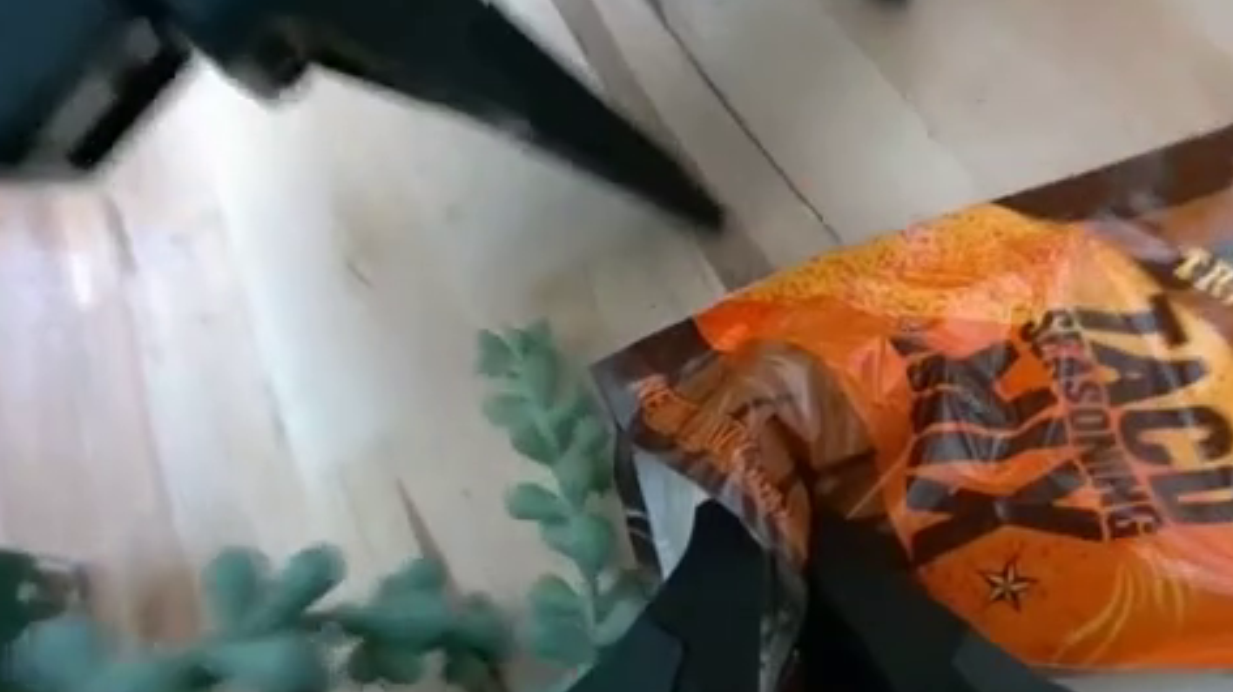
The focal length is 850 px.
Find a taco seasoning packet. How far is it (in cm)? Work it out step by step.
Position in the image: (1158, 379)
Opposite edges: (1009, 198), (1162, 667)
Size in pixels = √((1162 − 1009)² + (667 − 198)²) = 493 px
Real size ≈ 7.0 cm
Depth = focal length × real size ÷ size in pixels = 850 × 7.0 ÷ 493 = 12.1 cm
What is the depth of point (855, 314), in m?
0.120
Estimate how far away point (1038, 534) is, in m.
0.110
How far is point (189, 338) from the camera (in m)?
0.184
